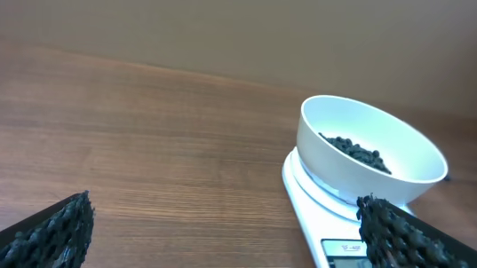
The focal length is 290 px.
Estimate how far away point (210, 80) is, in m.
0.598
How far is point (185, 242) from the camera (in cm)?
26.9
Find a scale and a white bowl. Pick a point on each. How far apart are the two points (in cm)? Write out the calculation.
Scale: at (326, 215), depth ≈ 30.9 cm
White bowl: at (336, 116), depth ≈ 40.9 cm
Offset in the image plane ≈ 11.3 cm
Depth offset = 40.9 − 30.9 = 10.0 cm
Distance = √(offset in the image plane² + depth offset²) = √(11.3² + 10.0²) = 15.1 cm
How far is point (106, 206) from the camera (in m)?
0.282
